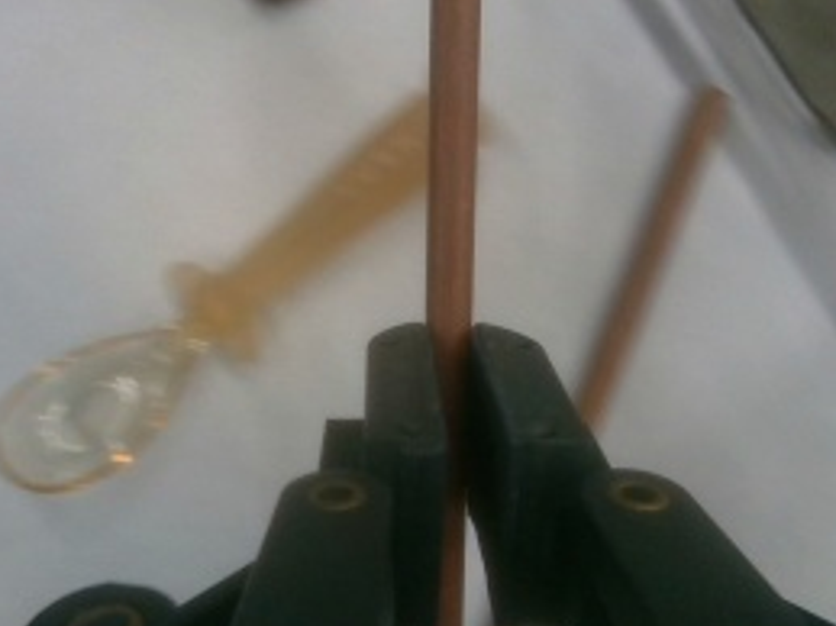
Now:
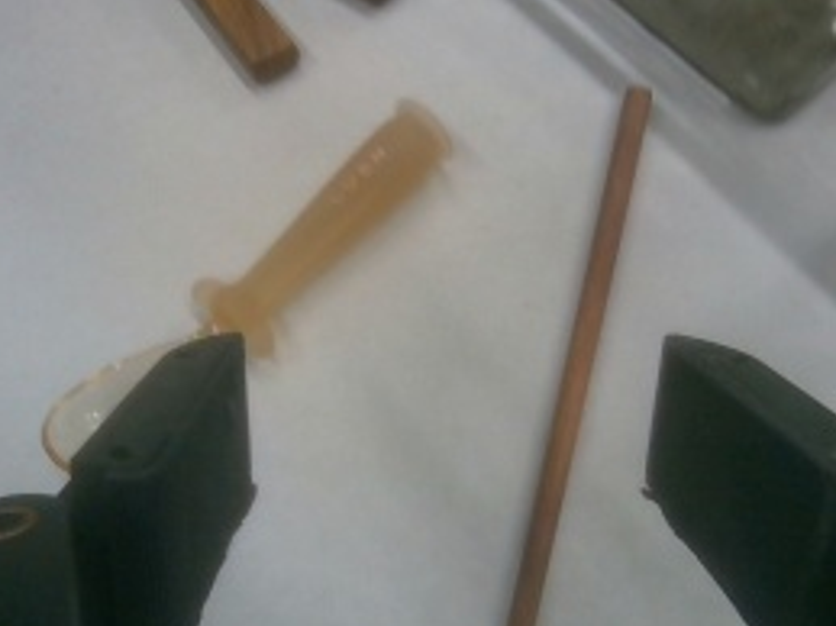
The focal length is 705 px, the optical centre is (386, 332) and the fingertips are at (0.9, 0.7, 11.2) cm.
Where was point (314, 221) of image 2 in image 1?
[319, 210]
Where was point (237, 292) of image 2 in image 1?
[222, 281]
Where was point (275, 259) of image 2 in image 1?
[270, 249]
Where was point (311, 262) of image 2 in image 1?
[309, 255]
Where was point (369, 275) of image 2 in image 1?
[373, 272]
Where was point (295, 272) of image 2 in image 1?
[290, 264]
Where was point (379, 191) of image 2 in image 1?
[396, 182]
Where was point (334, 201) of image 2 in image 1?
[344, 192]
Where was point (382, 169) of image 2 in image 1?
[404, 159]
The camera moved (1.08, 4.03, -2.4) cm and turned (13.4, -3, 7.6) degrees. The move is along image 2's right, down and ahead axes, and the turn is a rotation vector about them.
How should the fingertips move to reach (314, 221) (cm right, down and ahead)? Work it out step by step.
Match in image 1: (319, 210)
Lens distortion: small
With the camera's turn undone = (319, 210) rotated by (-13.4, 3, -7.6) degrees = (352, 383)
Parallax in y = 383 - 221 = 162 px
Pixels from centre = 383 - 332 = 51 px
Depth = (focal length × move down - pixels from centre × move ahead) / parallax = (705 × 4.03 - 51 × (-2.4)) / 162 = (2841.15 - (-122.4)) / 162 = 2963.55 / 162 = 18.3 cm
Right of the camera = (x - centre x) × depth / focal length = (314 - 386) × 18.3 / 705 = -1.9 cm
Down from the camera = (y - centre y) × depth / focal length = (221 - 332) × 18.3 / 705 = -2.9 cm
Offset = (right, down, depth) - fingertips = (-1.9, -2.9, 18.3) - (0.9, 0.7, 11.2) = (-2.8, -3.6, 7.1) cm
If I closed now, would that point be between the fingertips? no
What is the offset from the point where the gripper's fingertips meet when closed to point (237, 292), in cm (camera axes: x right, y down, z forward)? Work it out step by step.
Match in image 1: (222, 281)
Lens distortion: small
With the camera's turn undone = (222, 281) rotated by (-13.4, 3, -7.6) degrees = (264, 466)
Parallax in y = 466 - 292 = 174 px
Pixels from centre = 466 - 332 = 134 px
Depth = (focal length × move down - pixels from centre × move ahead) / parallax = (705 × 4.03 - 134 × (-2.4)) / 174 = (2841.15 - (-321.6)) / 174 = 3162.75 / 174 = 18.2 cm
Right of the camera = (x - centre x) × depth / focal length = (237 - 386) × 18.2 / 705 = -3.8 cm
Down from the camera = (y - centre y) × depth / focal length = (292 - 332) × 18.2 / 705 = -1.0 cm
Offset = (right, down, depth) - fingertips = (-3.8, -1.0, 18.2) - (0.9, 0.7, 11.2) = (-4.7, -1.7, 7.0) cm
If I closed now, would that point be between the fingertips? no
